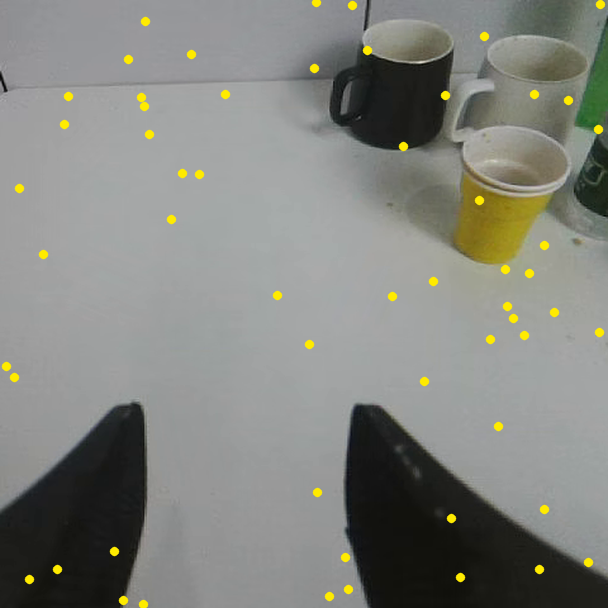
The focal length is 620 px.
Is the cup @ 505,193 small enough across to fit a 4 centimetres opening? Nope
